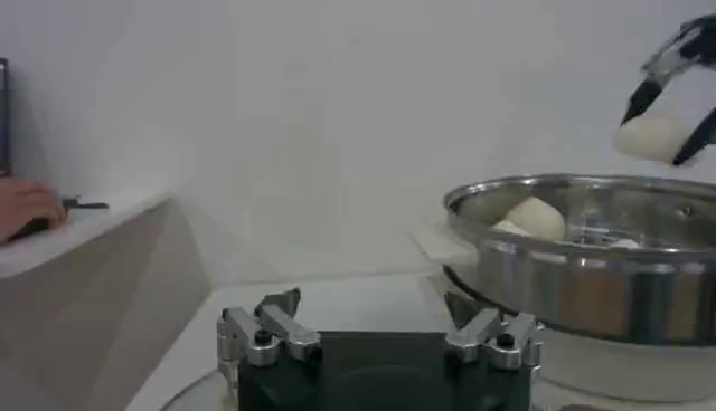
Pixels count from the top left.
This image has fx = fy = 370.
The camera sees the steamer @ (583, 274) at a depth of 26.0 cm.
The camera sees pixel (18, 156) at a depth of 68.6 cm.
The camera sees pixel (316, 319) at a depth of 60.9 cm.
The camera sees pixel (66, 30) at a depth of 63.3 cm.
